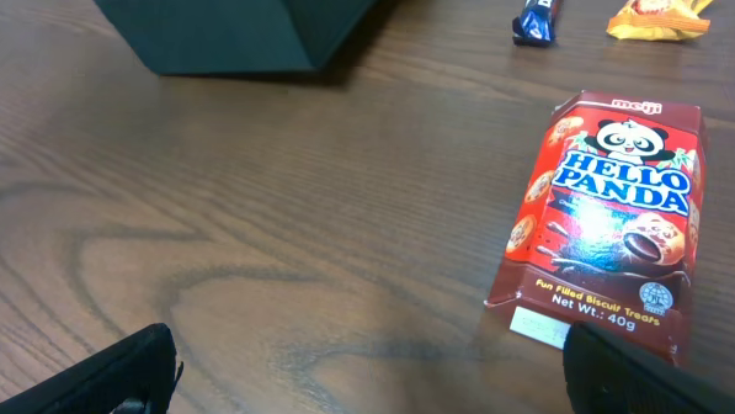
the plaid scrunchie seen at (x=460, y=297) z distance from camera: Not in view
depth at the spot at pixel (x=126, y=195): 29.5 centimeters
red Hello Panda box in frame: Yes
